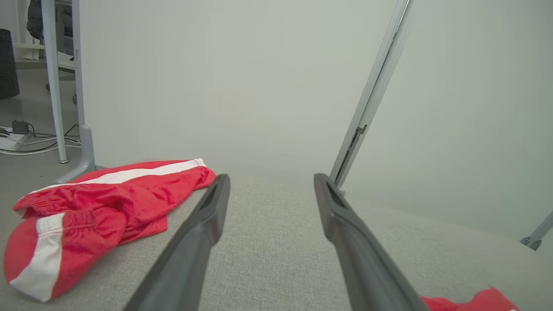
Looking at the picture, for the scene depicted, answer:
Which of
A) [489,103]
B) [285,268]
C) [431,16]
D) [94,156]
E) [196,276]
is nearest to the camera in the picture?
[196,276]

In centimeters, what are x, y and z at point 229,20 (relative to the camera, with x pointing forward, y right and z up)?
(62.8, -14.2, 43.3)

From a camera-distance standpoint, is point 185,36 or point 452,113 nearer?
point 185,36

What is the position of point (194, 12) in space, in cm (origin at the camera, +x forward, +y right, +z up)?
(61.9, -24.5, 45.5)

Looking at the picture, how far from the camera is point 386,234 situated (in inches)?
14.76

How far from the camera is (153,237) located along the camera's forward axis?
25.4cm

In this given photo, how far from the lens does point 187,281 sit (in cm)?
6.0

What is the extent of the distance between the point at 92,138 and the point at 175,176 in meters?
0.674

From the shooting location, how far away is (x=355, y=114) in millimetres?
727

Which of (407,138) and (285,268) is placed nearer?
(285,268)

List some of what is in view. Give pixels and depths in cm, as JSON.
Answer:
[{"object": "shorts", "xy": [108, 199], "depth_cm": 25.4}]

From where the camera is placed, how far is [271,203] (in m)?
0.386

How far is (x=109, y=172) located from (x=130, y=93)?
0.489 metres

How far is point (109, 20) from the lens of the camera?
62.5 centimetres

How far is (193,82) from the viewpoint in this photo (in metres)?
0.698

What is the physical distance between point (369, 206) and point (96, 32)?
3.120ft

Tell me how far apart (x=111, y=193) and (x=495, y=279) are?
0.610 meters

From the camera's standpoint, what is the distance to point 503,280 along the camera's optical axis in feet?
1.115
